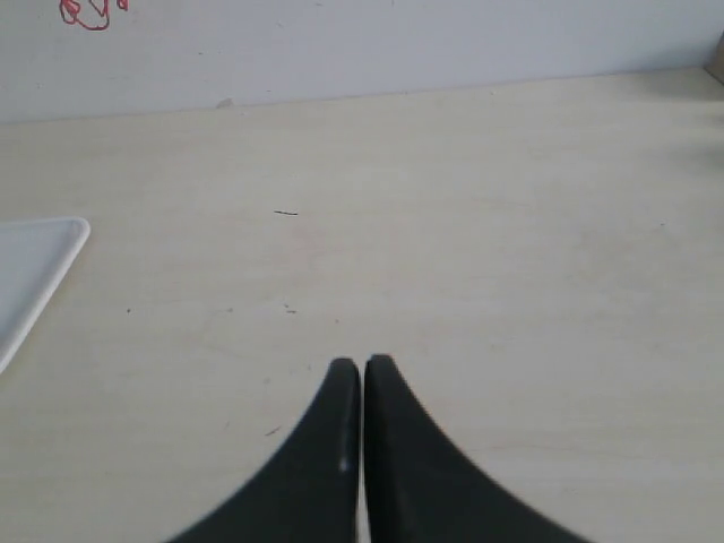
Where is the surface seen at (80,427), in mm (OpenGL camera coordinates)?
(-156, -99, -314)

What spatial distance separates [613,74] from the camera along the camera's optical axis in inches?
25.25

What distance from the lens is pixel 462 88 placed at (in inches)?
25.49

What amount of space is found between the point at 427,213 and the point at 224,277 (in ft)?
0.545

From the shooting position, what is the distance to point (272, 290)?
1.285ft

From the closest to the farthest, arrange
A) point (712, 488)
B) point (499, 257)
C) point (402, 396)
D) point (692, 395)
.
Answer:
point (402, 396), point (712, 488), point (692, 395), point (499, 257)

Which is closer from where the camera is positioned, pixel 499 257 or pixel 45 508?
pixel 45 508

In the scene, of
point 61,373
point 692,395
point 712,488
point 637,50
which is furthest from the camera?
point 637,50

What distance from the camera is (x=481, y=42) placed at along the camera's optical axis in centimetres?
62.0

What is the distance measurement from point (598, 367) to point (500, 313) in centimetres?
6.5

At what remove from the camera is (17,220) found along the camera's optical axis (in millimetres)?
501

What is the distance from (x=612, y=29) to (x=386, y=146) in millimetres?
292

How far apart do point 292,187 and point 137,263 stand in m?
0.148

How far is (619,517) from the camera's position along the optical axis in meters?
0.247

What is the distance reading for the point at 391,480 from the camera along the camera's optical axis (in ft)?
0.239

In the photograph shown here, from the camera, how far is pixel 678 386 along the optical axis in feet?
0.988

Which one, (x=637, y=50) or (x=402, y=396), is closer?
(x=402, y=396)

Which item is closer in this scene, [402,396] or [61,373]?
[402,396]

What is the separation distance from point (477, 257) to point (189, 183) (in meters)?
0.282

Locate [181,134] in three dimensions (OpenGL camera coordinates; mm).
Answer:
(-198, 127, -619)

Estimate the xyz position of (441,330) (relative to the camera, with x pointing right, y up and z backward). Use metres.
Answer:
(0.051, -0.051, -0.347)

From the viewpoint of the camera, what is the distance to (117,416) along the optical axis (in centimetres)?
31.8
